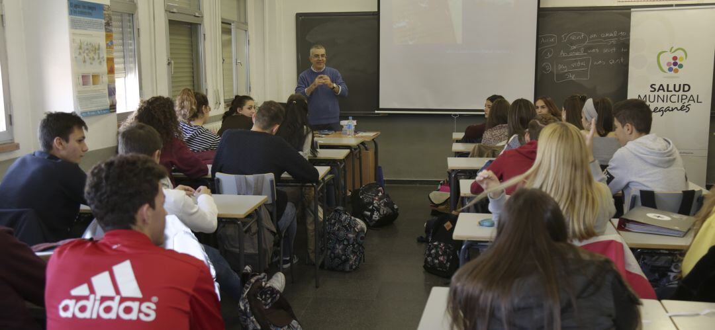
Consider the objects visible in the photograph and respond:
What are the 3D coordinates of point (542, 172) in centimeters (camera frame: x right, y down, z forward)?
(71, 3, 249)

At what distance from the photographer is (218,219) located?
137 inches

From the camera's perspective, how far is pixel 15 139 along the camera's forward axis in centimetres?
408

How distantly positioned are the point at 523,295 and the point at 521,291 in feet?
0.03

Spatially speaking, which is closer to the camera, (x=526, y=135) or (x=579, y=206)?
(x=579, y=206)

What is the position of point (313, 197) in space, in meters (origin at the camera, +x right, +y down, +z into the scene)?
(-0.32, 0.24, 4.78)

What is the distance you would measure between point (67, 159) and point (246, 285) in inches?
41.5

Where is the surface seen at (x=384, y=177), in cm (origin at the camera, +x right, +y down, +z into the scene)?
(36, 16, 851)

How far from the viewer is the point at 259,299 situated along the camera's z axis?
126 inches

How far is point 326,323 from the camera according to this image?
12.4 ft

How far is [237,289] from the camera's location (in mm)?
3312

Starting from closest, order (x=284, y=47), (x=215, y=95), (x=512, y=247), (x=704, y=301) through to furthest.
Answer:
(x=512, y=247), (x=704, y=301), (x=215, y=95), (x=284, y=47)

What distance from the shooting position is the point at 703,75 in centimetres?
730

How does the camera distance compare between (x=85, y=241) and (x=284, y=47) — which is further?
(x=284, y=47)

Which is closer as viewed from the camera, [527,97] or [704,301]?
[704,301]

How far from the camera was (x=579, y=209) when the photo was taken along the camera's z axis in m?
2.42

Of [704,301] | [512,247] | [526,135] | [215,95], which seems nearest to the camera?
[512,247]

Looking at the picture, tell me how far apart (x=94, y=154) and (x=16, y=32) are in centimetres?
104

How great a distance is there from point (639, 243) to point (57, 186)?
2.68 metres

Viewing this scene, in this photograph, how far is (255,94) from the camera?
27.1ft

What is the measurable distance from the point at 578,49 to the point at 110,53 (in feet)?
17.2

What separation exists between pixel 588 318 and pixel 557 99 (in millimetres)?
6666

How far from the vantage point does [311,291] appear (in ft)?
14.3
